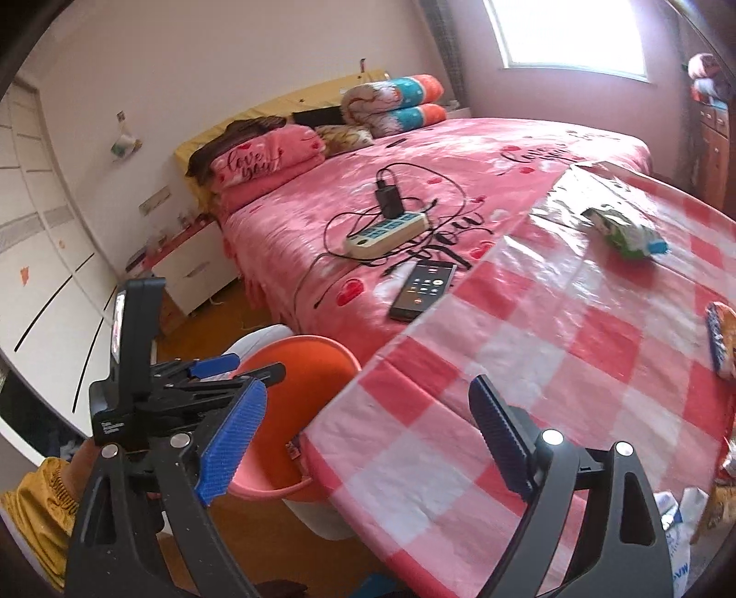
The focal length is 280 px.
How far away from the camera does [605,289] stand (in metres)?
0.19

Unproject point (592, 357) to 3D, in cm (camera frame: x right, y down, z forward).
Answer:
(15.8, 3.7, 15.4)

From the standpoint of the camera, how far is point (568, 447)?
2.37 inches

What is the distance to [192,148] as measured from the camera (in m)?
1.40

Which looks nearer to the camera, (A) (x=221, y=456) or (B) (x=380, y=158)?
(A) (x=221, y=456)

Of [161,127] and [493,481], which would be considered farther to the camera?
[161,127]

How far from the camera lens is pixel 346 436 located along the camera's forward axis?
18.1 centimetres

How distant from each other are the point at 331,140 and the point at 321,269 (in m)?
1.40

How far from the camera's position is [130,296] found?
0.427 feet

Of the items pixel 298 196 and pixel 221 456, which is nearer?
pixel 221 456

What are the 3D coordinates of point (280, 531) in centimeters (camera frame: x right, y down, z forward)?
(-25.7, 64.9, 59.0)

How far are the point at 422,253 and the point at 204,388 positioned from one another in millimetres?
411

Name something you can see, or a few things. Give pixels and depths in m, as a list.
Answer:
- checked bench (575, 350): 0.164 m

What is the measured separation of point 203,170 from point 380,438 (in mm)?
1642

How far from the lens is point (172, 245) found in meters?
1.45

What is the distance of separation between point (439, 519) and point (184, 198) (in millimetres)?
2178

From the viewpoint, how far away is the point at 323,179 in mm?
1223

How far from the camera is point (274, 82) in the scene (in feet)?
5.16
